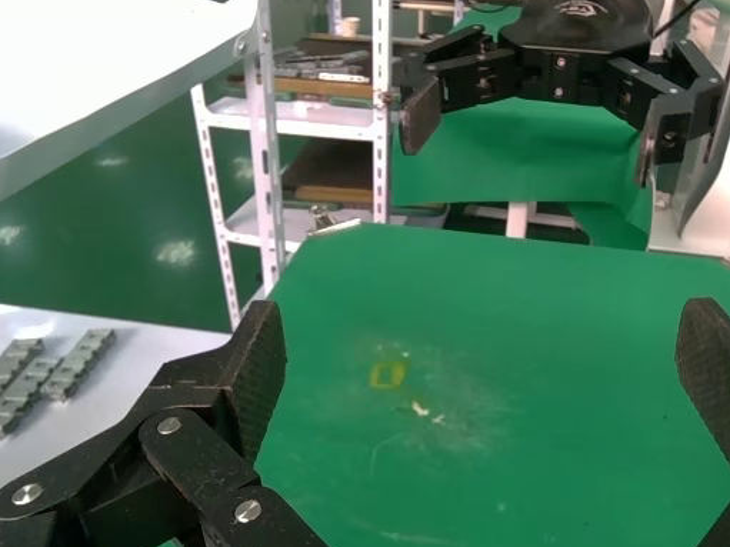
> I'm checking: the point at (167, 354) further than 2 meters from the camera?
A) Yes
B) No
B
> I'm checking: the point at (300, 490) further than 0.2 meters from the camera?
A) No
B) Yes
B
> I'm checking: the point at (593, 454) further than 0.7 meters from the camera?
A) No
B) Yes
A
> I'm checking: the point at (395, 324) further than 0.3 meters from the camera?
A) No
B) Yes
B
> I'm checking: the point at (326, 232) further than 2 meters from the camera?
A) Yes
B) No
B
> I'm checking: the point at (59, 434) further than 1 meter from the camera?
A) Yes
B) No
B
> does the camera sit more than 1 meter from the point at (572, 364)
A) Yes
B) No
B
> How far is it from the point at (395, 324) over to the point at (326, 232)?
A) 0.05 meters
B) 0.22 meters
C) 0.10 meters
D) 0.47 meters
B
